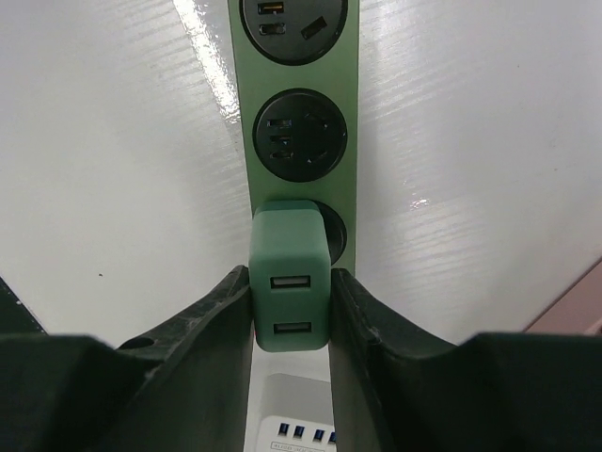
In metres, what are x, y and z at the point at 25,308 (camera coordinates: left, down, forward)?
(0.174, 0.054, 0.232)

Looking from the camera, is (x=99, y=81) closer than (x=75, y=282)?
Yes

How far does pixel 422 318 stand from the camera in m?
0.217

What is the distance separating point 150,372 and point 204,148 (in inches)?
5.67

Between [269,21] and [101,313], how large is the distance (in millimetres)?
198

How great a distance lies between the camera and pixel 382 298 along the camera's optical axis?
0.211m

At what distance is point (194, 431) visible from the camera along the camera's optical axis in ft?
0.223

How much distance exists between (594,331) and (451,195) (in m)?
0.098

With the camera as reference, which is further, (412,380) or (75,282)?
(75,282)

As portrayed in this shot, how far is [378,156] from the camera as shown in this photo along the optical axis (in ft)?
0.571

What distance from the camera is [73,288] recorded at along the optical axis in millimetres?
222

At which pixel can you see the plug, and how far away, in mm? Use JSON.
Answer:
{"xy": [291, 292], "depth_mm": 124}

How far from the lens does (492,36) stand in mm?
148

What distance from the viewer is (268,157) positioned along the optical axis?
14.9 centimetres

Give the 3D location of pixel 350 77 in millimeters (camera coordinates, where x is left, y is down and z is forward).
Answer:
(-19, -53, 135)

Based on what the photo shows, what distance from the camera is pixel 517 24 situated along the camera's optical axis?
0.146 metres

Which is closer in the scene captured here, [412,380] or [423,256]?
[412,380]
